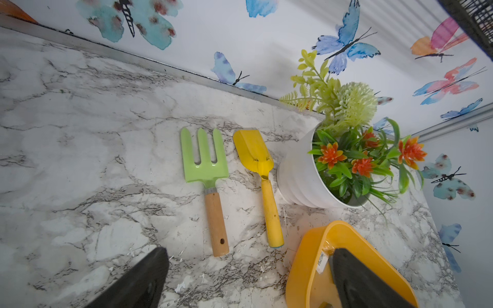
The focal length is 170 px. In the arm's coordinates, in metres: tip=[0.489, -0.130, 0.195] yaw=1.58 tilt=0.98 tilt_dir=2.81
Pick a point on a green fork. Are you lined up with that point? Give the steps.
Green fork: pixel (204, 160)
Spot straight below the gripper: (191, 247)
Offset right in the picture ≈ 0.003 m
Offset up in the picture ≈ 0.121 m
Picture right, in the arm's axes = (cos(yaw), sin(yaw)) = (cos(1.58), sin(1.58)) = (-0.009, 1.000)
Picture up, in the arm's axes = (-sin(yaw), cos(yaw)) = (-1.000, -0.009)
Move = offset right × picture right + offset up × picture up = 0.003 × (-0.009, 1.000) + 0.121 × (-1.000, -0.009) = (-0.121, 0.002) m
New position = tip + move = (0.489, -0.130) + (-0.121, 0.002) = (0.368, -0.128) m
Distance to move = √((-0.121)² + 0.002²) = 0.121 m
Lined up (within 0.02 m)? 0.121 ≥ 0.02, so no
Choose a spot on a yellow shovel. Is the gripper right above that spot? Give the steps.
Yellow shovel: pixel (253, 152)
Spot straight below the gripper: (191, 247)
Offset right in the picture ≈ 0.082 m
Offset up in the picture ≈ 0.140 m
Picture right, in the arm's axes = (cos(yaw), sin(yaw)) = (cos(1.58), sin(1.58)) = (-0.009, 1.000)
Picture up, in the arm's axes = (-sin(yaw), cos(yaw)) = (-1.000, -0.009)
Move = offset right × picture right + offset up × picture up = 0.082 × (-0.009, 1.000) + 0.140 × (-1.000, -0.009) = (-0.141, 0.081) m
New position = tip + move = (0.489, -0.130) + (-0.141, 0.081) = (0.348, -0.049) m
Distance to move = √((-0.141)² + 0.081²) = 0.163 m
Lined up (within 0.02 m)? 0.163 ≥ 0.02, so no
